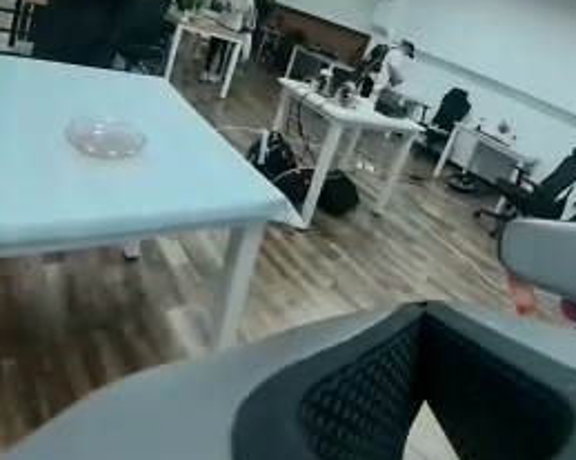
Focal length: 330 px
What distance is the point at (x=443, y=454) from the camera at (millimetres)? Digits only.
1077
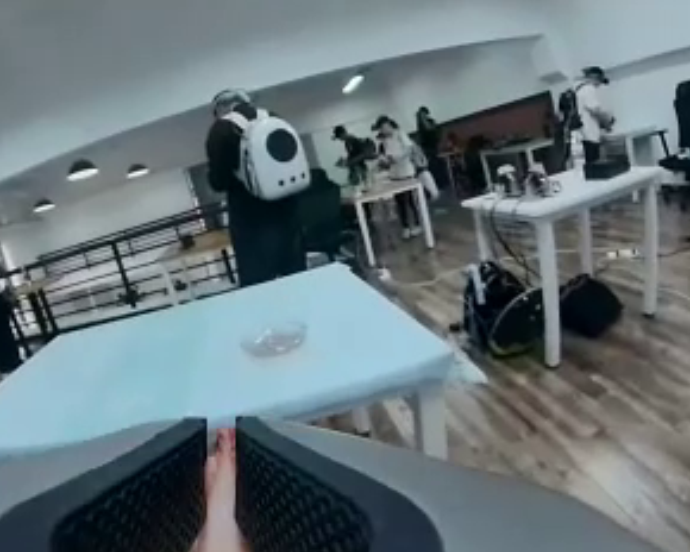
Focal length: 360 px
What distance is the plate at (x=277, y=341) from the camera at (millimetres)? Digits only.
809
